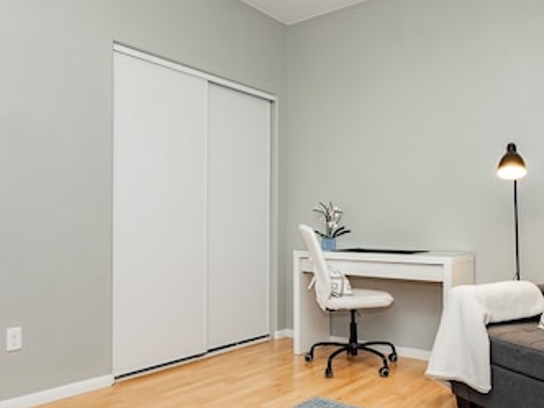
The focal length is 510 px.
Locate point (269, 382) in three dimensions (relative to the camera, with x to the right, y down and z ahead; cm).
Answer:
(-1, 106, 295)

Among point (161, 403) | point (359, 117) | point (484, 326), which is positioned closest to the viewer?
point (484, 326)

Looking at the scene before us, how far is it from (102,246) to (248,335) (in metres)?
1.48

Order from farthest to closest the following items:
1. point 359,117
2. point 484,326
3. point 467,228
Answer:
1. point 359,117
2. point 467,228
3. point 484,326

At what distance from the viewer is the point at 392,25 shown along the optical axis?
3.76 meters

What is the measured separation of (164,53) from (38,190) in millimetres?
1230

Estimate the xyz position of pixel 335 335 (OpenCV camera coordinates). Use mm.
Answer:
(504, 1046, 3973)

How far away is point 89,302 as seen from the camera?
2.91 metres

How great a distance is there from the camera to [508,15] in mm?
3208

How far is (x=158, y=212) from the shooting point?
3.33 m

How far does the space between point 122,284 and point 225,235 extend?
37.0 inches

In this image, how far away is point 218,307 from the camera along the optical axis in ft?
12.3

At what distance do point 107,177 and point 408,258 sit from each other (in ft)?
6.08

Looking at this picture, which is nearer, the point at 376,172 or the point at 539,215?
the point at 539,215

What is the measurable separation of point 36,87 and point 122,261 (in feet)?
3.42

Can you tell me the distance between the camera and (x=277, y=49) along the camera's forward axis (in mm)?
4348

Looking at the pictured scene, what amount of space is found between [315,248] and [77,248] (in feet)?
4.45

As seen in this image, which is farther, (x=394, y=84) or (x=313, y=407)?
(x=394, y=84)

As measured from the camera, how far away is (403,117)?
366 centimetres

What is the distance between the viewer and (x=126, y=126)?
10.5 feet

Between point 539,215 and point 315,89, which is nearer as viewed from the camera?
point 539,215

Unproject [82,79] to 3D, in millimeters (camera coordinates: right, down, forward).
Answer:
(-1034, -676, 2959)

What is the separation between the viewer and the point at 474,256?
3.22 metres
